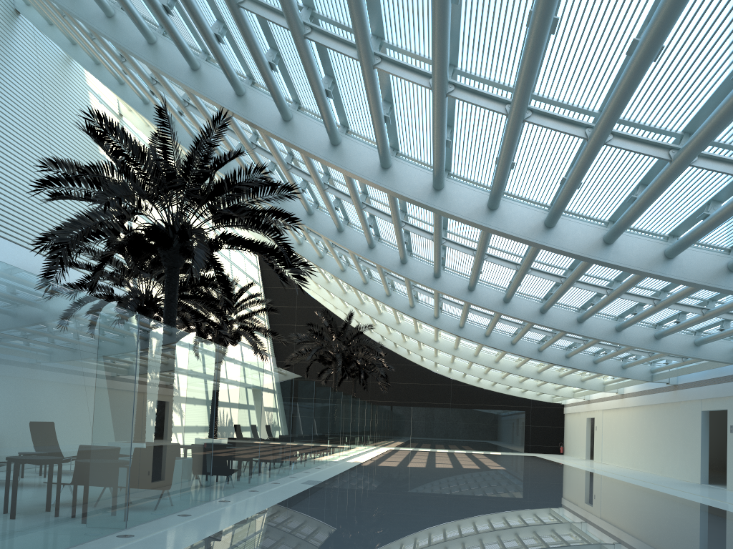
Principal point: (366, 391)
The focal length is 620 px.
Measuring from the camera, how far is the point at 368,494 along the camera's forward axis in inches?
510

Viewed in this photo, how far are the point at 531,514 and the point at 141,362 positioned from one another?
22.8ft

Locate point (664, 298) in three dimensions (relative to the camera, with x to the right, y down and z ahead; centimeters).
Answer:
(594, -184, 1243)

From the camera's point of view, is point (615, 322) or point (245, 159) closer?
point (615, 322)

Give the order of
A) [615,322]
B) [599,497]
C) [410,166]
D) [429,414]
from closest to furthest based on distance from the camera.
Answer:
[410,166] → [599,497] → [615,322] → [429,414]

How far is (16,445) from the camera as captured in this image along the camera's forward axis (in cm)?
554

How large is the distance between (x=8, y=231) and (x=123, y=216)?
745cm

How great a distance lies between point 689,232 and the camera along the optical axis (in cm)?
885

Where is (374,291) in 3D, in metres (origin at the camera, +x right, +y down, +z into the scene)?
(0.30, -3.60, 22.65)

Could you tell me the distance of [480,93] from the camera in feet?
23.9

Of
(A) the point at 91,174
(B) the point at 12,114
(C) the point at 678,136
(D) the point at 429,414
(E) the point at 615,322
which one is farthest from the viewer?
(D) the point at 429,414

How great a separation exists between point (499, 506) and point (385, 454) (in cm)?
1868

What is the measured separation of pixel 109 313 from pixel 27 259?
11512 millimetres

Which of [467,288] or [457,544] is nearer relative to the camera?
[457,544]

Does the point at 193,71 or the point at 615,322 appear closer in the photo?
the point at 193,71

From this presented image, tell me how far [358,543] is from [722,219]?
617 cm

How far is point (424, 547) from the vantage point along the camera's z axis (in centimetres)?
751

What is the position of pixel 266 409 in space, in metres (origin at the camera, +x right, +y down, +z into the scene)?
(-2.19, 0.43, 13.69)

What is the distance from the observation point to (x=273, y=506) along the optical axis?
1051 cm

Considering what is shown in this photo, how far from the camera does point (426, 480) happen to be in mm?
16824

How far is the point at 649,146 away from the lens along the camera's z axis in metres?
7.08

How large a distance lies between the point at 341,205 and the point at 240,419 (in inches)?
263

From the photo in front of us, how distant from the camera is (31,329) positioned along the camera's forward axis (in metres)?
5.69
